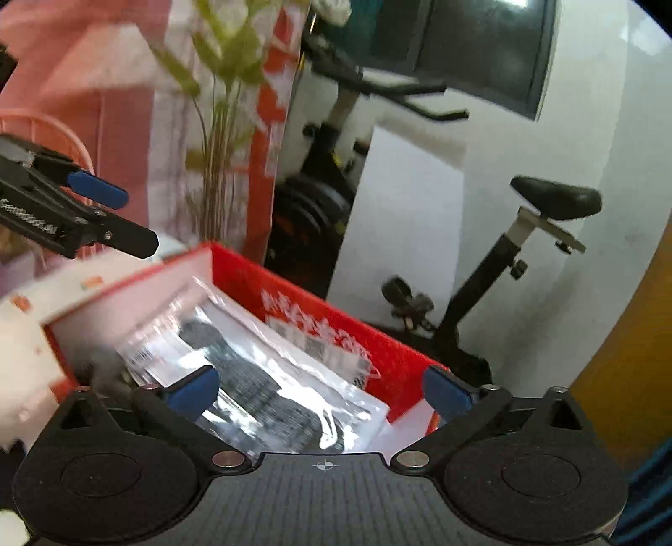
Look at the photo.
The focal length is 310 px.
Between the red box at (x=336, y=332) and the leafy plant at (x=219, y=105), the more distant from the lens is the leafy plant.
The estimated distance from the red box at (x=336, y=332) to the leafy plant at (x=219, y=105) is 56 centimeters.
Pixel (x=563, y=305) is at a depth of 70 centimeters.
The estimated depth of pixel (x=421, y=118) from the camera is 89 centimeters.
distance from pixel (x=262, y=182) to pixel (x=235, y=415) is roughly 68 centimeters
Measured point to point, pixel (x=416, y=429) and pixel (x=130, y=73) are 64 centimeters apart.
